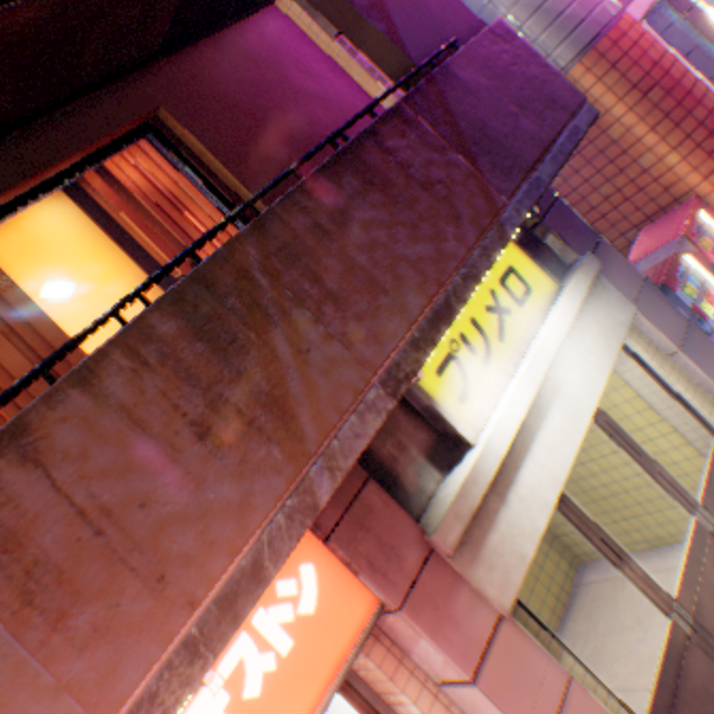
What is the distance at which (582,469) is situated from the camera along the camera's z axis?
27.8 feet

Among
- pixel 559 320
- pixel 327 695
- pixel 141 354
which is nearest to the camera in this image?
pixel 141 354

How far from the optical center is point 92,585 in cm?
250

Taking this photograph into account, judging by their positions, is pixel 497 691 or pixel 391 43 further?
pixel 391 43

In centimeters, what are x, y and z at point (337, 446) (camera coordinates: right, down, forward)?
(-12, 42, 338)

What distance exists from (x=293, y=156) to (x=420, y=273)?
240 cm

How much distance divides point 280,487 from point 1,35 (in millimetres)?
3072

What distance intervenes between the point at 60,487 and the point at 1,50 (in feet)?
9.26

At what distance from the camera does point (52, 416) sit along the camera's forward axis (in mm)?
2648

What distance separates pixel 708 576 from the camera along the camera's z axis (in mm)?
6154

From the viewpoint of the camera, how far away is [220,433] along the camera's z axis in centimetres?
303

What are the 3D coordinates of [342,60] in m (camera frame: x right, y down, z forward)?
(-0.18, -3.04, 6.81)

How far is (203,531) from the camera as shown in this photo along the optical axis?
2.82m

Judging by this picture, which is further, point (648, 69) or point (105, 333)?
point (648, 69)

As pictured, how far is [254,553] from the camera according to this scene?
2.93m

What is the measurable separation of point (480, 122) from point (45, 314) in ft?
11.5

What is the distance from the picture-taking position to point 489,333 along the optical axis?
5.69 m

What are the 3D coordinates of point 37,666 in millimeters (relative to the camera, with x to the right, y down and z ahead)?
(-1119, 1067, 2305)

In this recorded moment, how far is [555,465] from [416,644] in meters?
1.76

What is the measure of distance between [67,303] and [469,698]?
3796 mm

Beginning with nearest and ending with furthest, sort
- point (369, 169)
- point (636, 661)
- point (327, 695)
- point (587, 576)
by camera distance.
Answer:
point (327, 695) < point (369, 169) < point (636, 661) < point (587, 576)

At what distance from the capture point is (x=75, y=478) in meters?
2.61
